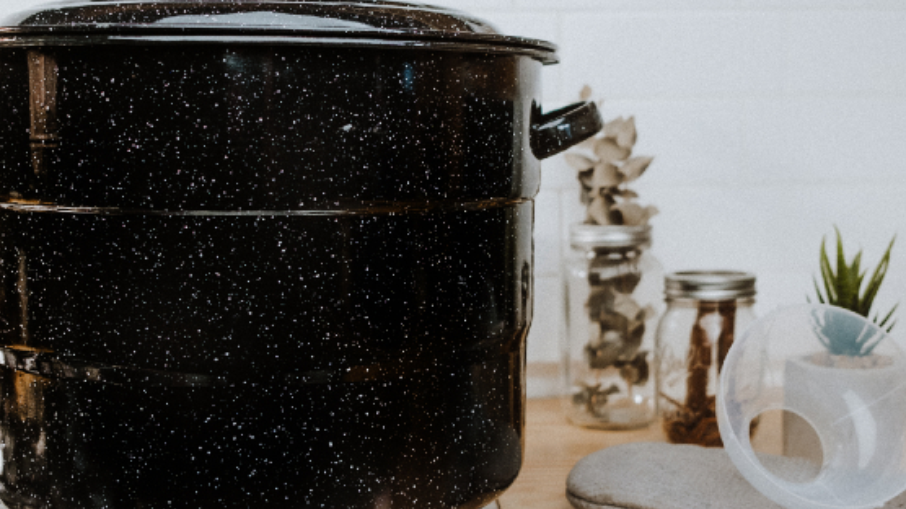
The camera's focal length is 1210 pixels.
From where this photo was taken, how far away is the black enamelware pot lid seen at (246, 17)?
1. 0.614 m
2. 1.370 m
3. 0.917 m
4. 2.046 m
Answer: 1.
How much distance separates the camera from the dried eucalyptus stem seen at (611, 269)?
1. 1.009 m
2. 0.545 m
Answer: 1.
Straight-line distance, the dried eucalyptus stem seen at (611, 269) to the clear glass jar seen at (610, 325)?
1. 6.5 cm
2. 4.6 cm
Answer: 2.
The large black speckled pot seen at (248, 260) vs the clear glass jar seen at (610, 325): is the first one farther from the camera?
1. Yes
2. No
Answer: 2.
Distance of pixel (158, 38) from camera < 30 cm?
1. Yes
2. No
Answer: 2.
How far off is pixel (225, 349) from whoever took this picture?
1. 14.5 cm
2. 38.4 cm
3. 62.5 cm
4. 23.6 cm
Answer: 3.
